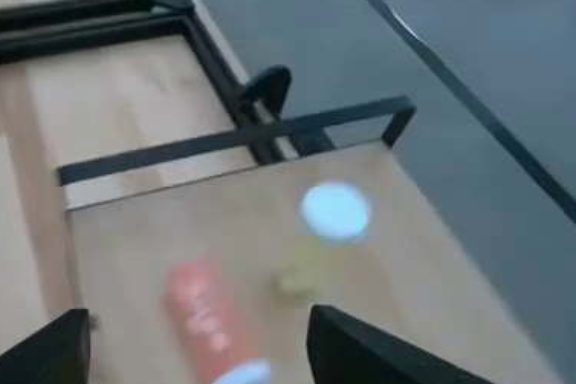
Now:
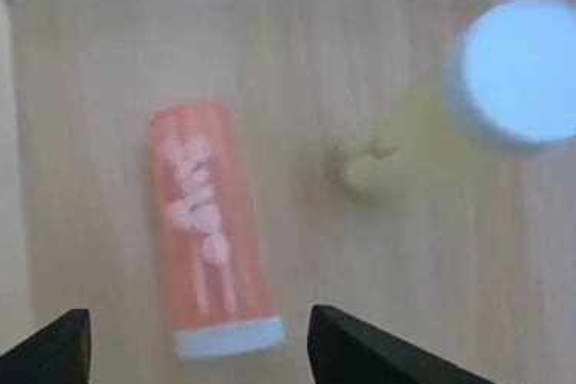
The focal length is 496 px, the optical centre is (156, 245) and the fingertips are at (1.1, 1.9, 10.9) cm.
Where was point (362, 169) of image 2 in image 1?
[289, 280]
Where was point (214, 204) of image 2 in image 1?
[213, 315]
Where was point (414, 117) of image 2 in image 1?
[300, 246]
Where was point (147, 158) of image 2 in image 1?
[168, 298]
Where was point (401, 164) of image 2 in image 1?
[305, 272]
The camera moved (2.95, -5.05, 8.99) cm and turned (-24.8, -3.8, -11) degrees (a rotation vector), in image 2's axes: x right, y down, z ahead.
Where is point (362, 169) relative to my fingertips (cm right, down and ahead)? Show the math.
In image 1: (289, 280)
Lens distortion: small
With the camera's turn undone = (289, 280) rotated by (24.8, 3.8, 11) degrees = (346, 88)
Shift in y = 88 − 169 = -81 px
Pixels from centre = 88 − 245 = -157 px
Depth = (focal length × move down − pixels from centre × move ahead) ÷ shift = (496 × (-5.05) − (-157) × 8.99) ÷ (-81) = (-2504.8 − (-1411.43)) ÷ (-81) = -1093.37 ÷ (-81) = 13.5 cm
Right of the camera = (x − centre x) × depth ÷ focal length = (362 − 156) × 13.5 ÷ 496 = 5.6 cm
Down from the camera = (y − centre y) × depth ÷ focal length = (169 − 245) × 13.5 ÷ 496 = -2.1 cm
Offset = (right, down, depth) − fingertips = (5.6, -2.1, 13.5) − (1.1, 1.9, 10.9) = (4.5, -4.0, 2.6) cm
Would closing now pinch that exact spot? no
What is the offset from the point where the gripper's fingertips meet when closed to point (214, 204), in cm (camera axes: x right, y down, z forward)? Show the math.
In image 1: (213, 315)
Lens distortion: small
With the camera's turn undone = (213, 315) rotated by (24.8, 3.8, 11) degrees = (255, 110)
Shift in y = 110 − 204 = -94 px
Pixels from centre = 110 − 245 = -135 px
Depth = (focal length × move down − pixels from centre × move ahead) ÷ shift = (496 × (-5.05) − (-135) × 8.99) ÷ (-94) = (-2504.8 − (-1213.65)) ÷ (-94) = -1291.15 ÷ (-94) = 13.7 cm
Right of the camera = (x − centre x) × depth ÷ focal length = (214 − 156) × 13.7 ÷ 496 = 1.6 cm
Down from the camera = (y − centre y) × depth ÷ focal length = (204 − 245) × 13.7 ÷ 496 = -1.1 cm
Offset = (right, down, depth) − fingertips = (1.6, -1.1, 13.7) − (1.1, 1.9, 10.9) = (0.5, -3.0, 2.8) cm
Would closing now pinch that exact spot? no
